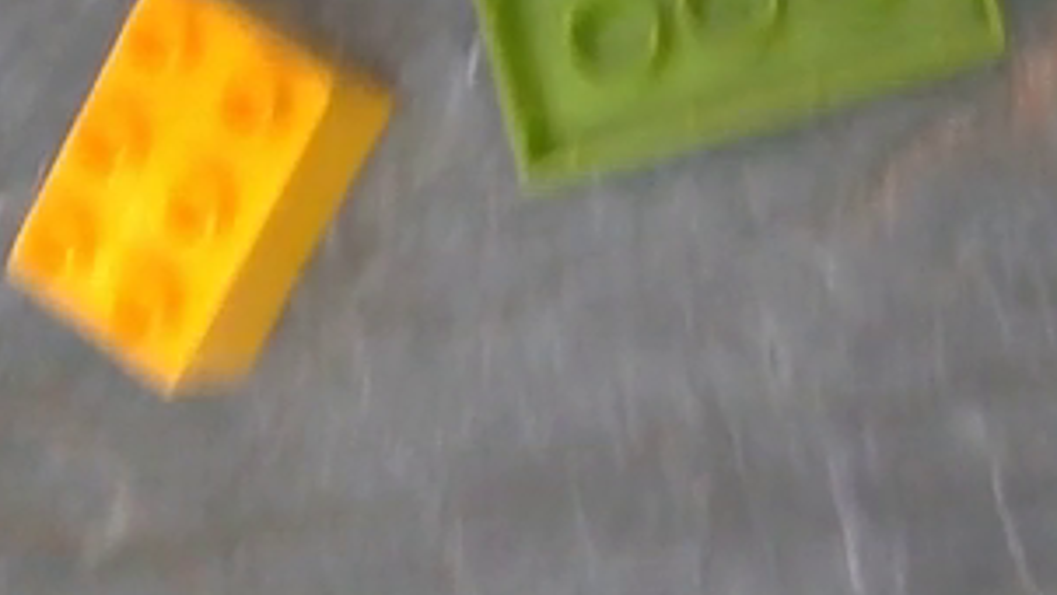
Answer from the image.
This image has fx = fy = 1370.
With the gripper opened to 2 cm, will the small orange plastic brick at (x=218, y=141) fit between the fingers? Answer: No.
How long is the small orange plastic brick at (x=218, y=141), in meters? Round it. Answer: Roughly 0.05 m.
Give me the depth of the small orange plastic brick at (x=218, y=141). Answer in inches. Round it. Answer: Roughly 7 in.
